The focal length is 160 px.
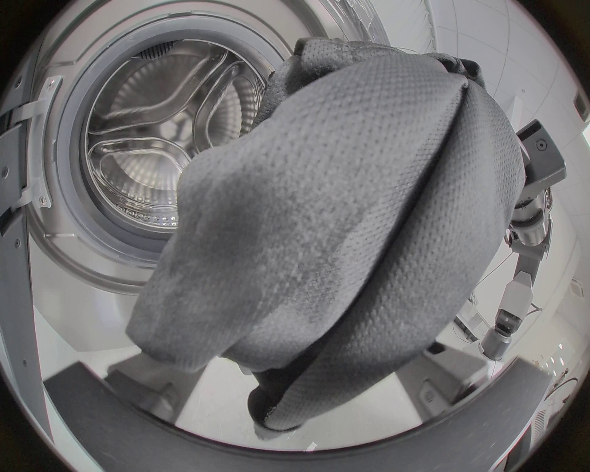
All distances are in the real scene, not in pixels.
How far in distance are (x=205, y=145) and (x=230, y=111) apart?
121mm

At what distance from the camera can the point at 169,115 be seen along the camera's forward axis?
26.2 cm

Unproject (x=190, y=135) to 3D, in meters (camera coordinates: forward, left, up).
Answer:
(0.331, 0.275, 0.267)

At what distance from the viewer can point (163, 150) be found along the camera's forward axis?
0.311m

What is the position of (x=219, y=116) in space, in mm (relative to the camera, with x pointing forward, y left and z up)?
(347, 206, 327)

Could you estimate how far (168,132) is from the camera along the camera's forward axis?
29.1 cm

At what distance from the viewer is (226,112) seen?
13.96 inches

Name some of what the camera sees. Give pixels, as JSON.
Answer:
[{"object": "black garment", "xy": [344, 214]}]

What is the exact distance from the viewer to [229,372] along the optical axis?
13.57 inches

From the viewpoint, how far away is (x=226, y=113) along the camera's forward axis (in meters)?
0.354

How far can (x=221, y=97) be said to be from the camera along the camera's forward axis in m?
0.312

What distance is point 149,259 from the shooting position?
0.185 m
